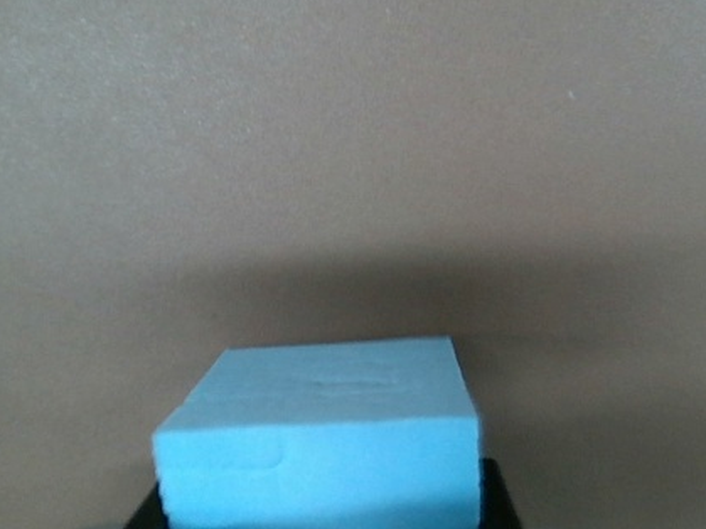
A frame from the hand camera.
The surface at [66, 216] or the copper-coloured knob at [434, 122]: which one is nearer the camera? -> Not in frame
Please report the distance between the lens and the blue block at [319, 469]. I need it in inches. -> 4.8
